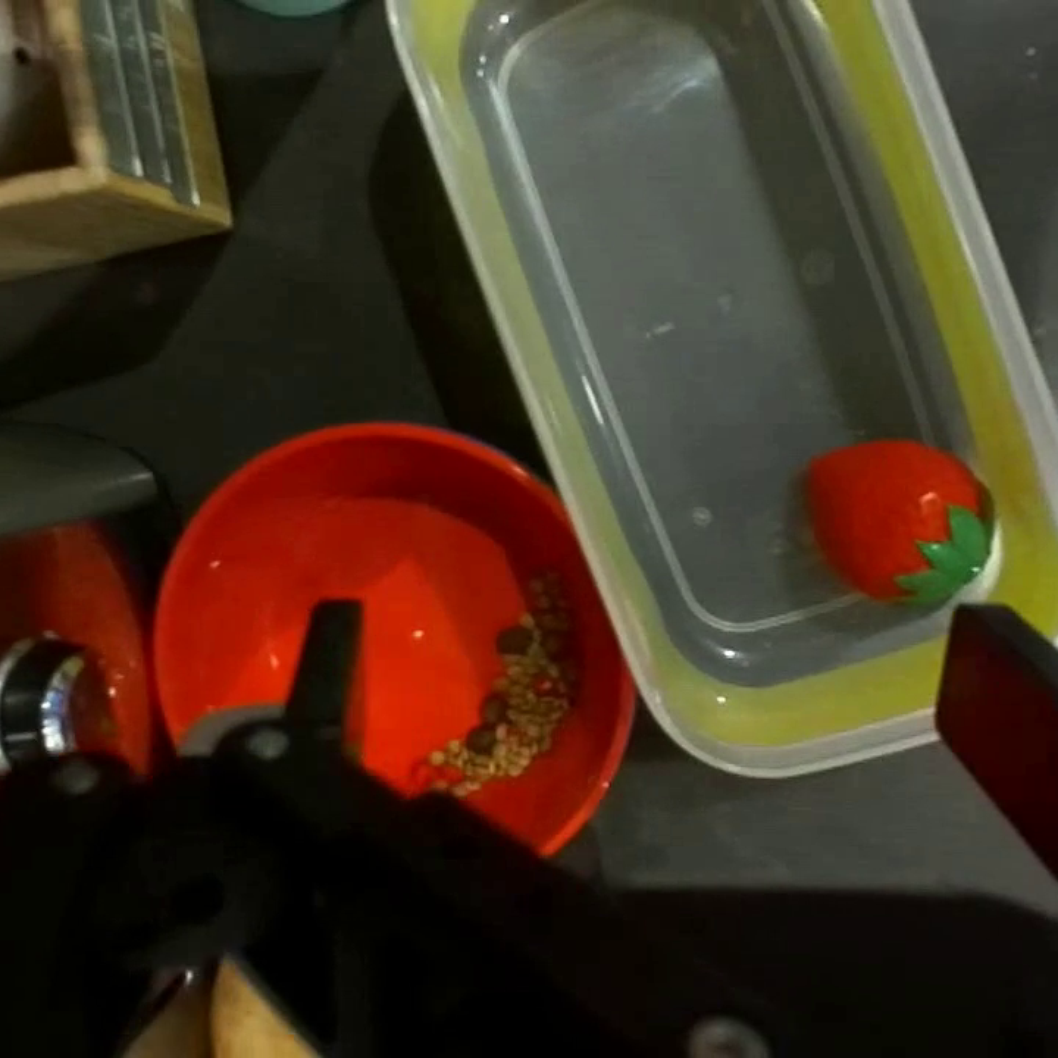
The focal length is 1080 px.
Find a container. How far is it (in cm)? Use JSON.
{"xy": [735, 259], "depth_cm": 32.7}
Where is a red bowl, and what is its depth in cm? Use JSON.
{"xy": [390, 516], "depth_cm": 35.9}
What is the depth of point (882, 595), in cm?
30.2
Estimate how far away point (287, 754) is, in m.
0.113
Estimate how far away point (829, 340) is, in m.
0.323
